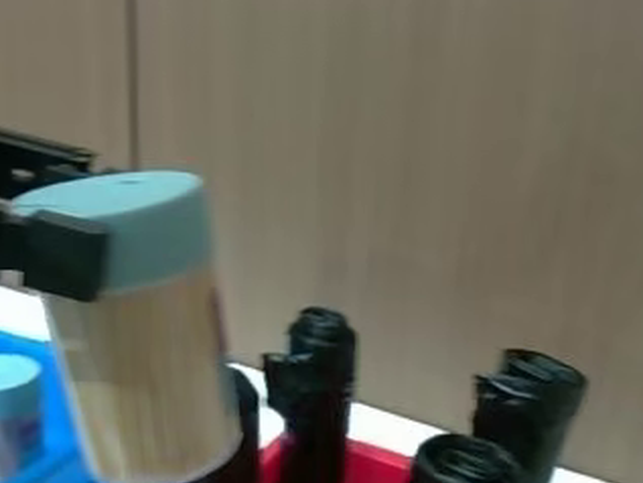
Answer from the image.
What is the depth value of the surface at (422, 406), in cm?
I'd estimate 65.2 cm.
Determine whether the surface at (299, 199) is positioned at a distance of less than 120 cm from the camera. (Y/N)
Y.
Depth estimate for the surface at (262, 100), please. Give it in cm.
Looks like 65.3 cm.
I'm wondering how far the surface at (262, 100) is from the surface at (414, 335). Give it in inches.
Roughly 8.8 in.
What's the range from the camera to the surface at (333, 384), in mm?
433 mm, roughly.
